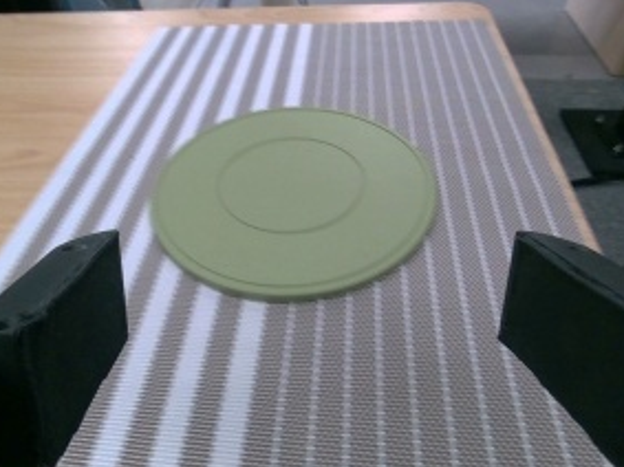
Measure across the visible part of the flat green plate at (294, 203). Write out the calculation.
Real size ≈ 15.5 cm
Edge pixels: (153, 204), (435, 204)
Apparent size = 435 - 153 = 282 px
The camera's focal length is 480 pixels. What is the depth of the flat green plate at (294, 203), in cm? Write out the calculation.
Depth = focal length * real size / apparent size = 480 * 15.5 / 282 = 26.4 cm
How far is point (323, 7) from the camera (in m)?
0.467
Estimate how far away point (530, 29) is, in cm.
187.0
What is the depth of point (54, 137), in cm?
33.8
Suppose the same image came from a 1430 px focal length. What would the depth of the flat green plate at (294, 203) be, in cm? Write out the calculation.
Depth = focal length * real size / apparent size = 1430 * 15.5 / 282 = 78.6 cm
